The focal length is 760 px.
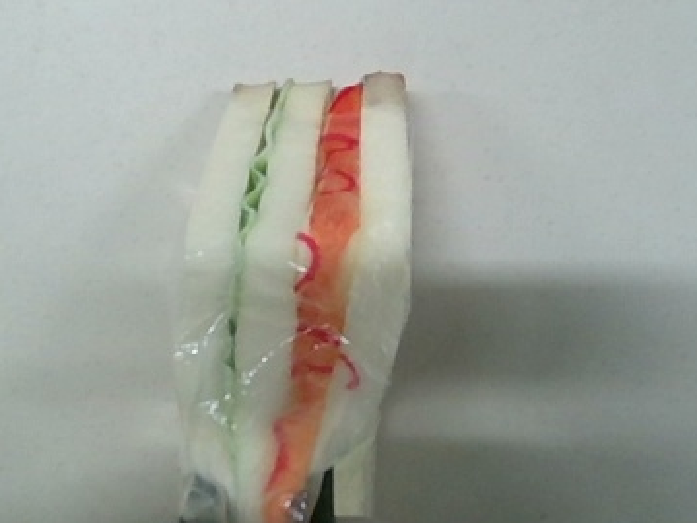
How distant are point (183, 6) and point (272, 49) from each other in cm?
2.7

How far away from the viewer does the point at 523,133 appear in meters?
0.214

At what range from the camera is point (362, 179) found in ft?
0.537

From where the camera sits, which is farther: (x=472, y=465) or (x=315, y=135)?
(x=472, y=465)

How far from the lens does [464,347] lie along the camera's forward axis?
0.223m

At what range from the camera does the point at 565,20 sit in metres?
0.210

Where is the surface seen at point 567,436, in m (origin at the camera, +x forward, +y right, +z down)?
(0.228, 0.066, 0.052)

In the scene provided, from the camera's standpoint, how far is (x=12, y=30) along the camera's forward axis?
8.02 inches

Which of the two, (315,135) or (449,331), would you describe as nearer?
(315,135)

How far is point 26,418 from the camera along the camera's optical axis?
22.0cm

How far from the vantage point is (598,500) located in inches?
9.12

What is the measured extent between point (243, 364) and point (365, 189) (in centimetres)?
4.5

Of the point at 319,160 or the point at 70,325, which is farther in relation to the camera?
the point at 70,325

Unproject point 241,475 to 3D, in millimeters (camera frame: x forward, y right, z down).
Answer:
(139, -20, 39)

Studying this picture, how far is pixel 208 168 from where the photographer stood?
0.565ft

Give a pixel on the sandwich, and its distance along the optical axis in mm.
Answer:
(294, 313), 148 mm

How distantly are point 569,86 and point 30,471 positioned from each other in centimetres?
19.3

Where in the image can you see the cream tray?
(672, 59)

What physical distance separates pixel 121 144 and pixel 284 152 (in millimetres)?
62
